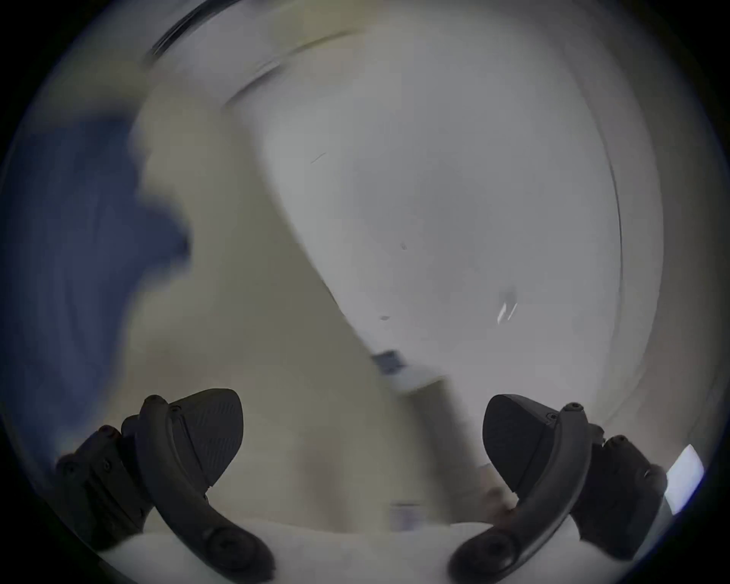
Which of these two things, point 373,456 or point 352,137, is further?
point 352,137

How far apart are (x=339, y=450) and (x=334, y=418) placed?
96 mm

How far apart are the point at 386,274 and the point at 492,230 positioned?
0.68 meters

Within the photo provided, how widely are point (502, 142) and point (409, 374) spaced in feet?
5.38

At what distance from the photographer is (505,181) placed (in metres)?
0.98

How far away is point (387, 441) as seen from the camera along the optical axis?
71.2cm

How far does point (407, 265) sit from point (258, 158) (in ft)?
3.31

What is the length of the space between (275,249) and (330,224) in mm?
406

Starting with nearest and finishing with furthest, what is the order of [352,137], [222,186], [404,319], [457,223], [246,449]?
1. [246,449]
2. [222,186]
3. [352,137]
4. [457,223]
5. [404,319]

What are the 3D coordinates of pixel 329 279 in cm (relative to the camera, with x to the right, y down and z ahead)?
(-20.3, -7.4, 118.2)

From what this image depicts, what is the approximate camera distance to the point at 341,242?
3.649ft

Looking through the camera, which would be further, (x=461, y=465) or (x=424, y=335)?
(x=424, y=335)

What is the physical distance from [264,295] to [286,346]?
6.06 inches

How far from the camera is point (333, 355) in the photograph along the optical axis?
77.6 centimetres

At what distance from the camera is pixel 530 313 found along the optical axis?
1304 mm

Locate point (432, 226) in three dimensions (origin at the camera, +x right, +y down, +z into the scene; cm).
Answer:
(35.6, -36.0, 108.8)

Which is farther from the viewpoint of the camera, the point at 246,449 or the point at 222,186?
the point at 222,186

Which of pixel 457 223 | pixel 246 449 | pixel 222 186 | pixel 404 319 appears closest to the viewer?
pixel 246 449

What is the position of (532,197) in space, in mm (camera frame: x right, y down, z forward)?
(1047, -602, 1001)

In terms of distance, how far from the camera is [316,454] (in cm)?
39.5

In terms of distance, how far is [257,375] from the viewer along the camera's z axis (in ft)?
1.28

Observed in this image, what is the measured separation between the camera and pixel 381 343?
1.34 metres

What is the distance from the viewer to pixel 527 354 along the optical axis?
1.45m
